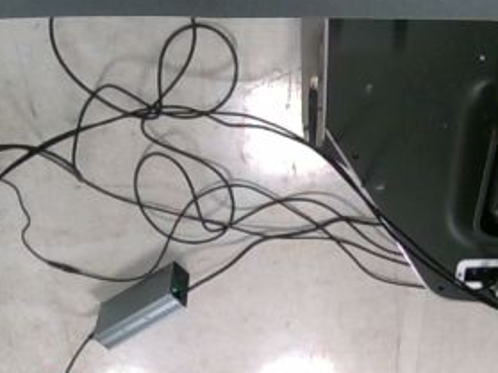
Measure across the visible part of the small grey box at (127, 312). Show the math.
Actual span ≈ 22.8 cm
Edges: (92, 333), (188, 278)
Span in the image = √((188 - 92)² + (333 - 278)²) = 111 px
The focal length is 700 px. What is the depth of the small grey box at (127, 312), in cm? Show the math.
Distance from the camera = focal length × actual span / span in the image = 700 × 22.8 / 111 = 143.8 cm
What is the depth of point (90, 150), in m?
1.26
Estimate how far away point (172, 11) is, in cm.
20.7
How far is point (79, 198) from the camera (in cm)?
133.1
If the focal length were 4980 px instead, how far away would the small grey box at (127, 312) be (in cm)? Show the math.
Distance from the camera = focal length × actual span / span in the image = 4980 × 22.8 / 111 = 1022.9 cm
